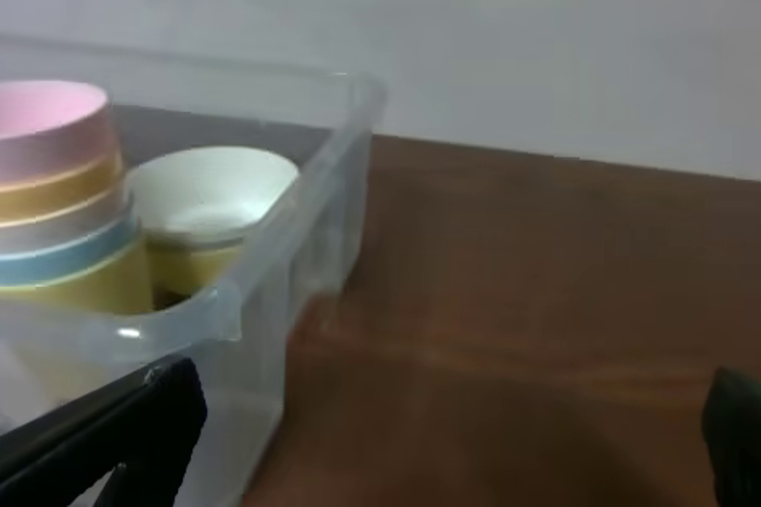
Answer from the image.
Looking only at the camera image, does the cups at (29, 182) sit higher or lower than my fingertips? higher
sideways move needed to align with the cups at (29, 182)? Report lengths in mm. left by 162
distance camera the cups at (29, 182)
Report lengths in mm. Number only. 202
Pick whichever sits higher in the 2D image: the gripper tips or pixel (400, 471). the gripper tips
